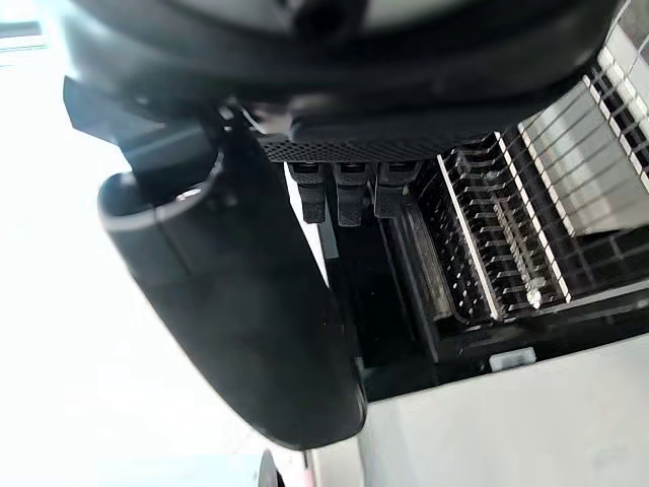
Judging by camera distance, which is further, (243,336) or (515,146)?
(515,146)

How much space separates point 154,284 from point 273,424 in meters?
0.046

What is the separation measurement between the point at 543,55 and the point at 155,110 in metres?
0.059

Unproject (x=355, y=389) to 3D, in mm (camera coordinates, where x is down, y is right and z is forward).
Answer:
(39, 7, 85)

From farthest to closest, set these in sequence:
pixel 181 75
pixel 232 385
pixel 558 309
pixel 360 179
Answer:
pixel 558 309
pixel 360 179
pixel 232 385
pixel 181 75

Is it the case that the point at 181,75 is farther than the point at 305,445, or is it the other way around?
the point at 305,445

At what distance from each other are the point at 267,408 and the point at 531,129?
611 mm

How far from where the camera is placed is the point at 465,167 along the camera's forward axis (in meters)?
0.523

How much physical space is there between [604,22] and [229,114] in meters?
0.058

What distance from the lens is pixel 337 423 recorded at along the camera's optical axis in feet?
0.268

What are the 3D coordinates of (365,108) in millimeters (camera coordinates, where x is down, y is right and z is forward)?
(-23, 6, 51)

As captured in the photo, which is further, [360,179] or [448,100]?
[360,179]

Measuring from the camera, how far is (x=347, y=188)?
157mm

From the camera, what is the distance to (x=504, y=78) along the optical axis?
0.154ft

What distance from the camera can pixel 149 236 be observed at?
0.049 meters

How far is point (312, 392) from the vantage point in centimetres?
7.4

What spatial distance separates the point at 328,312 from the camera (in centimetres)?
7.3

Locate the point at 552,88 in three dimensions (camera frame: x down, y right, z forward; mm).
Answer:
(-26, 36, 50)

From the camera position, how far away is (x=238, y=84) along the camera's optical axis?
1.78 inches

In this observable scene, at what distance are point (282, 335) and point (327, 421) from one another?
33 mm

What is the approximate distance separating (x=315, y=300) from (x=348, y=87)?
0.043 metres

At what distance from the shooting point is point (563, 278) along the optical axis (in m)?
0.426

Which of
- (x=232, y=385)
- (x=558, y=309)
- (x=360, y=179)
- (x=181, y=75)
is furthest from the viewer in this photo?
(x=558, y=309)
